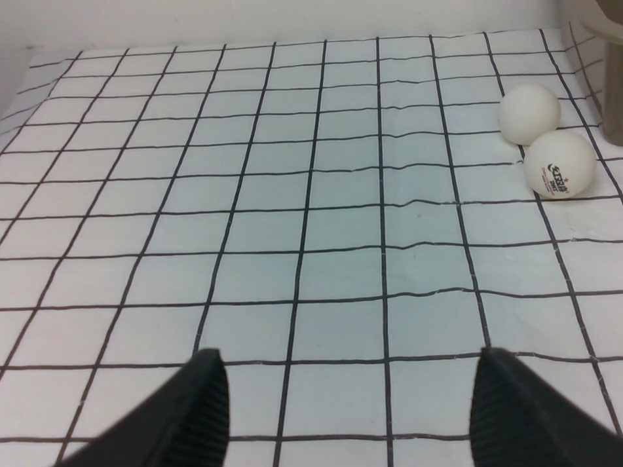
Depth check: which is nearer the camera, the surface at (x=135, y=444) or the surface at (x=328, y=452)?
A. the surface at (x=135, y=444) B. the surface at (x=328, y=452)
A.

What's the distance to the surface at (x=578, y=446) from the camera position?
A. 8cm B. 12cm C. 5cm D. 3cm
A.

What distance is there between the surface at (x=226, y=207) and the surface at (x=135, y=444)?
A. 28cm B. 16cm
A.

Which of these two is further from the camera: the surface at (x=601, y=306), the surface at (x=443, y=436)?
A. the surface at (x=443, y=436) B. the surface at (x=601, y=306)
B.

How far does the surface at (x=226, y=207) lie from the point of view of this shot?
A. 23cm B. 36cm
B.

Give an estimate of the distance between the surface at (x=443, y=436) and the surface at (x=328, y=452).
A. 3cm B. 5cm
B.

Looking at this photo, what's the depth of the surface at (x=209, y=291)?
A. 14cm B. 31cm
B.

